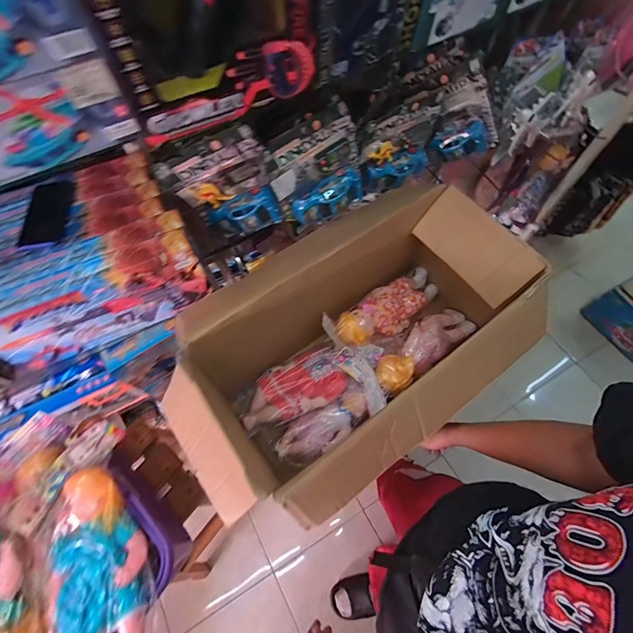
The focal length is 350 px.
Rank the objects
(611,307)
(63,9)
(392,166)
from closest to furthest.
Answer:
(63,9)
(392,166)
(611,307)

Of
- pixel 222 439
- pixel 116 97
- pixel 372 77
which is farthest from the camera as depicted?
pixel 372 77

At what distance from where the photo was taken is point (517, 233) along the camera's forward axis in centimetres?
157.9

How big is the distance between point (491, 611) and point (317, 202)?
2.141 feet

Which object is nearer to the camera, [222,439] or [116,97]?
[116,97]

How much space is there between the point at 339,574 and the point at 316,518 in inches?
38.54

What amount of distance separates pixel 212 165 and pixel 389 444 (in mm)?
591

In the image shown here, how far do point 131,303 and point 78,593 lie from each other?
47.5 cm

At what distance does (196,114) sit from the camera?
0.451 m

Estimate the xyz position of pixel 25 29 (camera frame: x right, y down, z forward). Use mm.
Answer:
(-276, -272, 328)

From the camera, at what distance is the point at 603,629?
221 millimetres

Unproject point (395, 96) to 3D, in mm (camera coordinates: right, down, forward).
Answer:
(168, -465, 735)

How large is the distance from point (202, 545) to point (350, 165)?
1.370 metres

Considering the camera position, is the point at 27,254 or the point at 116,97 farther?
the point at 27,254

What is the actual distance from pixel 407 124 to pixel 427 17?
219 millimetres

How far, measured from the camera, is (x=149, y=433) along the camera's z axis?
2.853 feet

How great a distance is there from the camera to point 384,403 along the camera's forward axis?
30.50 inches

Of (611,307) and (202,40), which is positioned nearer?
(202,40)

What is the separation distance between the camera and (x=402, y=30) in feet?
1.709

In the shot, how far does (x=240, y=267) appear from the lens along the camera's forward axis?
5.367ft

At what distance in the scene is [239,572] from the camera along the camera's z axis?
1.288m

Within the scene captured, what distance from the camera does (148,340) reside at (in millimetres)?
786

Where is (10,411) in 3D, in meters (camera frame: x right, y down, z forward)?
(-0.732, 0.226, 0.828)
